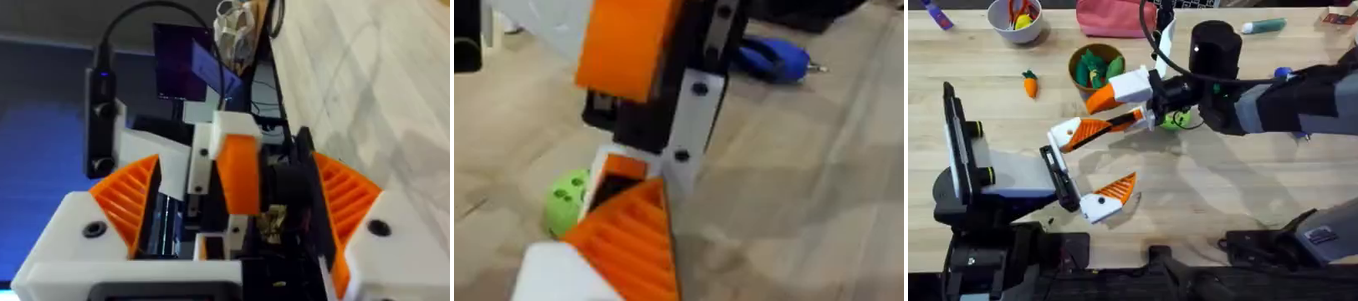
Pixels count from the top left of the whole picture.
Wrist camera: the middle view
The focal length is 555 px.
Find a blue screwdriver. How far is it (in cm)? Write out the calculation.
Pixel: (775, 58)
Endpoints: (772, 83), (788, 43)
Span in the image = √((788 − 772)² + (83 − 43)²) = 43 px
True span ≈ 4.7 cm
Depth = focal length × true span / span in the image = 555 × 4.7 / 43 = 60.7 cm
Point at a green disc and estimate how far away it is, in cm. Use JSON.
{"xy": [566, 200], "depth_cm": 41.4}
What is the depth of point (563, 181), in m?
0.435
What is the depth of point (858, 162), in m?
0.524
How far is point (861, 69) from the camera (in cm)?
69.7
